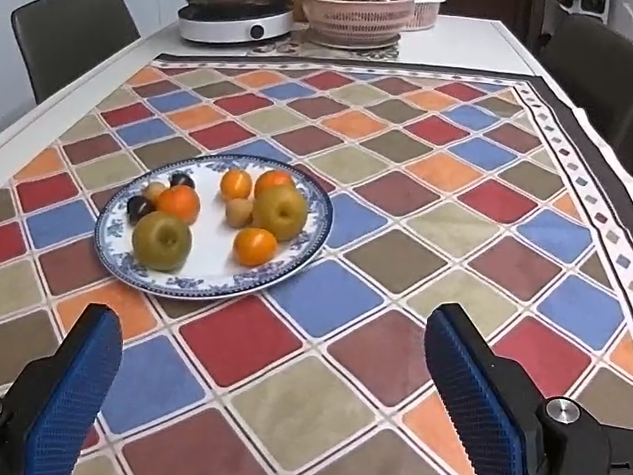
Determine the physical width of the yellow-green round fruit seen at (161, 239). (in metres)
Answer:
I'd say 0.048 m.
What distance is the blue-and-white plate from the camera at? (in metres)
Answer:
Roughly 0.391 m from the viewpoint.
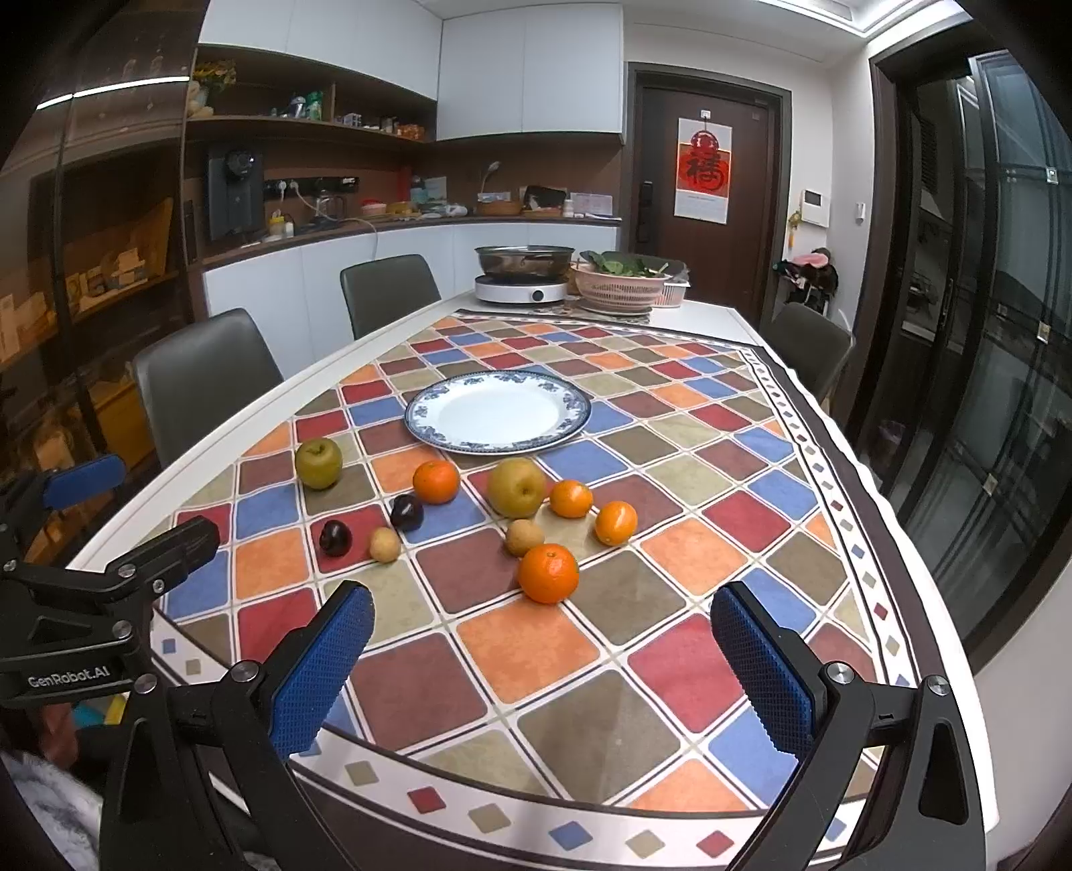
Determine the physical width of the orange seen at (549, 573). (in metres)
Answer:
I'd say 0.039 m.
What distance is the blue-and-white plate from the camera at? (in metres)
Answer:
Roughly 0.484 m from the viewpoint.
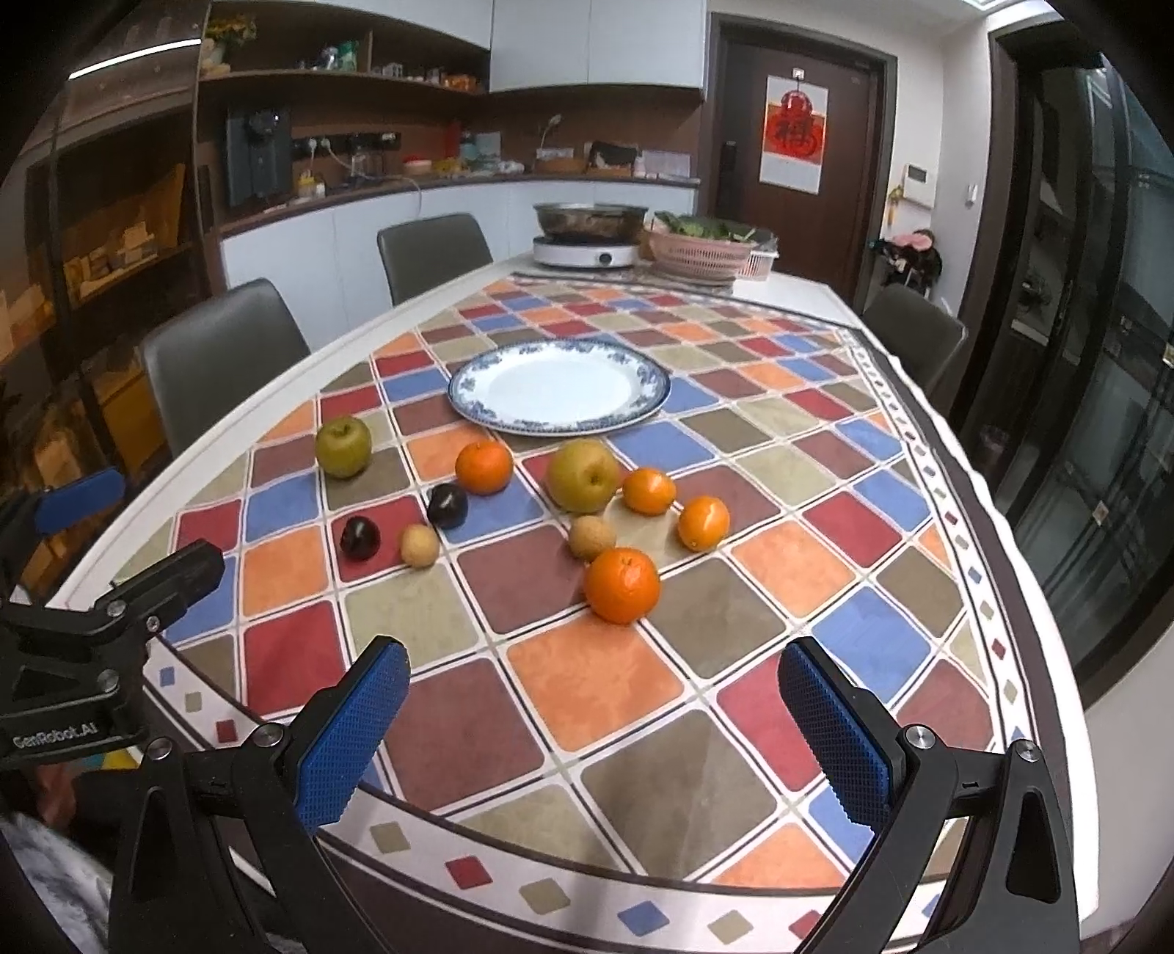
What distance is the orange seen at (621, 581) from the camera at? (in metres)
Answer:
Roughly 0.222 m from the viewpoint.
